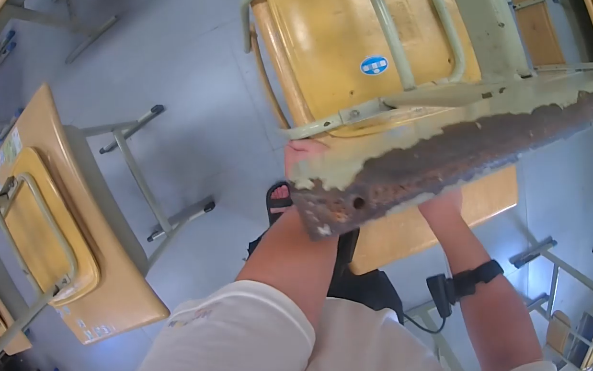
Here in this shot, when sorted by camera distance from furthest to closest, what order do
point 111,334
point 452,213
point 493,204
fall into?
point 111,334 > point 493,204 > point 452,213

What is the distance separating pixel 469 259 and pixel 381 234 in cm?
18.5

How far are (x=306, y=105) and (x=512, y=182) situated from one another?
45.4 centimetres

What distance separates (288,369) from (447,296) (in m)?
0.309

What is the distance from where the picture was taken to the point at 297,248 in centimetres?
26.4

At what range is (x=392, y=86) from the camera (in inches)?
17.29

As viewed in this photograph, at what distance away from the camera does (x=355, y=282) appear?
60.2cm

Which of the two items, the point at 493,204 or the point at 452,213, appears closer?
the point at 452,213

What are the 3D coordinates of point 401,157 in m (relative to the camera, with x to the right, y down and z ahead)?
(0.028, -0.008, 0.077)

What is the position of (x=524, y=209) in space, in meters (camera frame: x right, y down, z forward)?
(1.423, 0.142, 1.444)

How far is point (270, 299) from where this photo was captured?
0.694 ft

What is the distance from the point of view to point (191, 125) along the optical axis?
1.203 m

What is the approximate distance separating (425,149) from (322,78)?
0.406 metres

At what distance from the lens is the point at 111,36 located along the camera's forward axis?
106.9cm

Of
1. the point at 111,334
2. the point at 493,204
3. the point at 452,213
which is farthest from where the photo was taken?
the point at 111,334

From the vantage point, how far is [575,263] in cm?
155.8

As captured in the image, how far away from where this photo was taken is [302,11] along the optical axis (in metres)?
0.422

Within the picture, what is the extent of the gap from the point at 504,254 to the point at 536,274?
578 mm

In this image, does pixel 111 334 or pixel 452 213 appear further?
pixel 111 334

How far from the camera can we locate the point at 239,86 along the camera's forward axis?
118.9cm

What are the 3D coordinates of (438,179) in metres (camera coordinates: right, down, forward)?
(0.039, -0.002, 0.074)

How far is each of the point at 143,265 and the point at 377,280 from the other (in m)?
0.595
